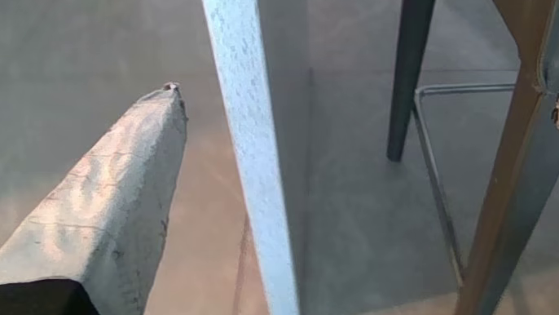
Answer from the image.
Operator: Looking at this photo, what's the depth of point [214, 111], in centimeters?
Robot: About 108.0 cm
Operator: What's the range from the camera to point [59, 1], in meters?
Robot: About 1.401 m
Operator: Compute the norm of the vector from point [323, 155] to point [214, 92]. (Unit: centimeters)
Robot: About 29.2 cm
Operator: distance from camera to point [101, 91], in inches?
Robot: About 44.9 in
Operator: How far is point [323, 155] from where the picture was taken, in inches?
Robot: About 38.2 in
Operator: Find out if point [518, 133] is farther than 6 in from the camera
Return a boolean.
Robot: True
